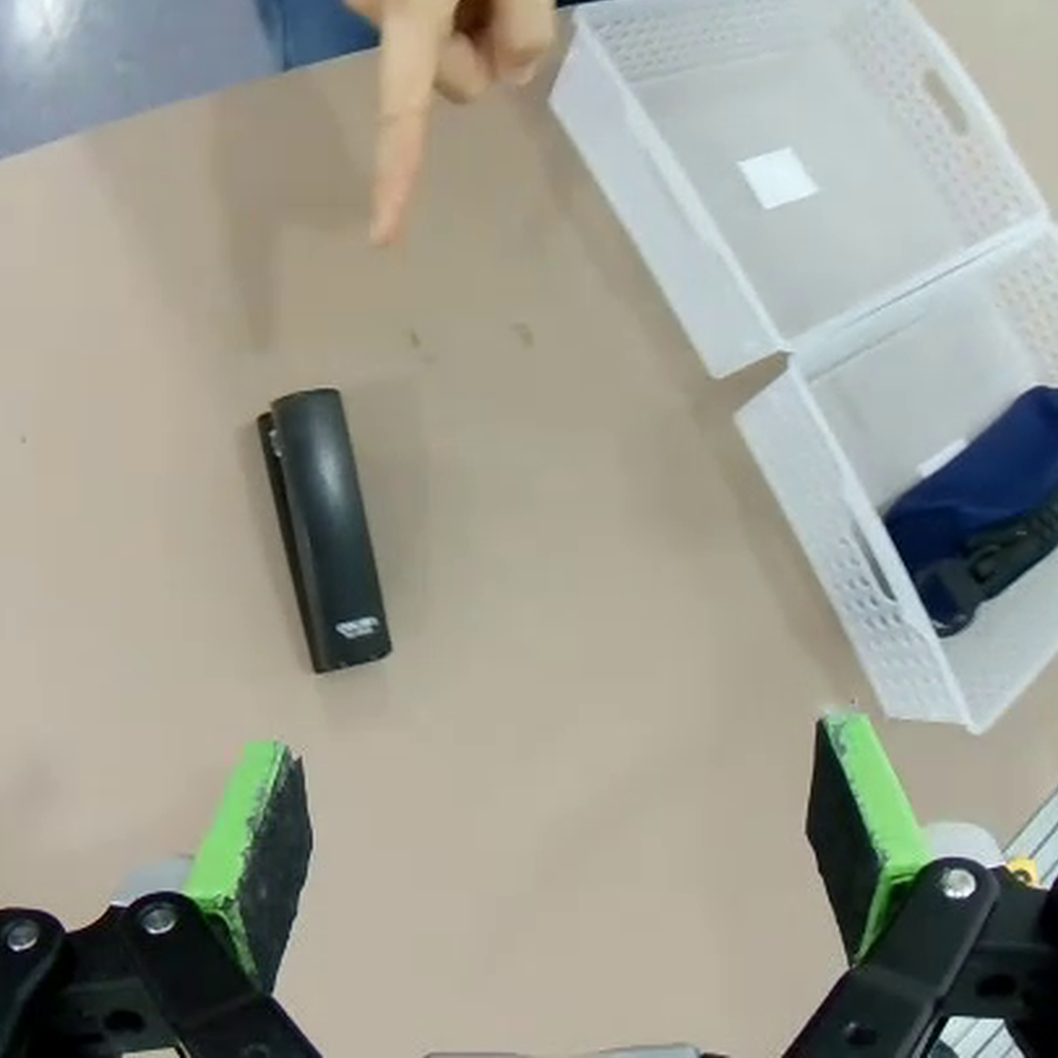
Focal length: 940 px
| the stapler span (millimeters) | 112 |
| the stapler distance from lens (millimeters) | 364 |
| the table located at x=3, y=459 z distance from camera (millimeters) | 370 |
